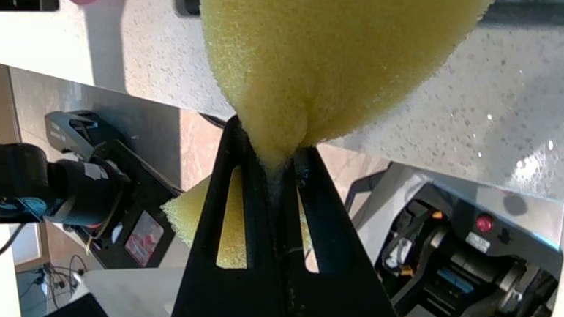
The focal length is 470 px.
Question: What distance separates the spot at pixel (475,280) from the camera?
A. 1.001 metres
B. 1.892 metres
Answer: A. 1.001 metres

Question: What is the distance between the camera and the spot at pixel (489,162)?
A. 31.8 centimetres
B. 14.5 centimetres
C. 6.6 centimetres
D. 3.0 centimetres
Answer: A. 31.8 centimetres

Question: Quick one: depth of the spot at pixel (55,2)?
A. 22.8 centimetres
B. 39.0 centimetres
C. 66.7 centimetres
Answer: C. 66.7 centimetres

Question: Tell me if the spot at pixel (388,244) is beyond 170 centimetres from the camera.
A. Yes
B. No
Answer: B. No

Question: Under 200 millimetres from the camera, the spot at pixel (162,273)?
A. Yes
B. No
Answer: B. No

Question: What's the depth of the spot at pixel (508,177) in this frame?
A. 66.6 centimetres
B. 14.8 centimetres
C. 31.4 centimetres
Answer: C. 31.4 centimetres

